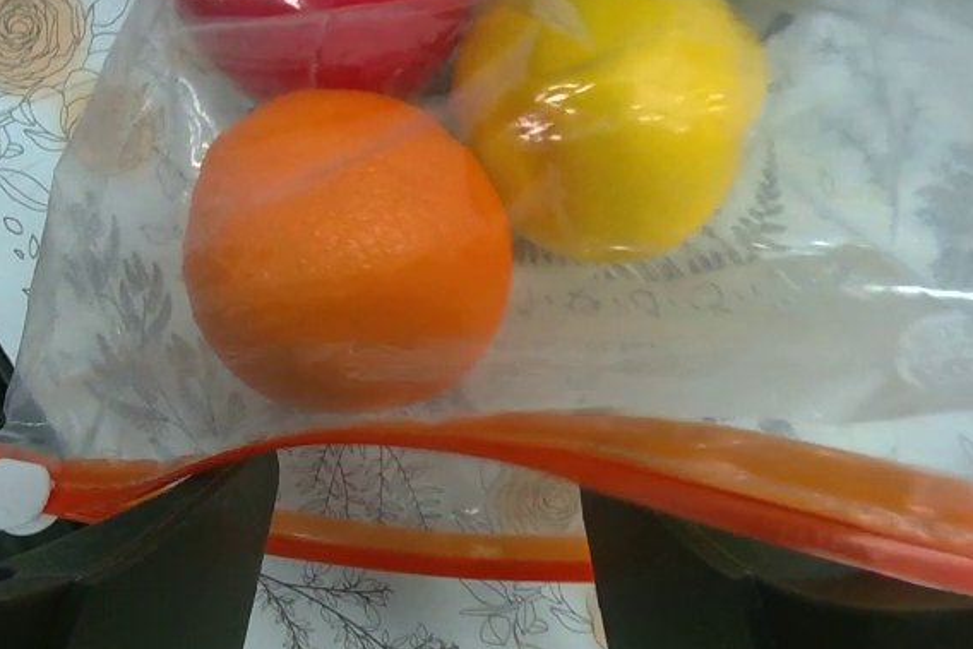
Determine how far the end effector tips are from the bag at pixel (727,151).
9.9 centimetres

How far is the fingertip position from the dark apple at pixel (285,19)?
9.8 centimetres

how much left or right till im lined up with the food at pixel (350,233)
left: 1.4 centimetres

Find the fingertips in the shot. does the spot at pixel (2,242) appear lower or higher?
higher

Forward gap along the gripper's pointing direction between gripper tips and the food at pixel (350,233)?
2.0 centimetres

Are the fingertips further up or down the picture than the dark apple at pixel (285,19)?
down

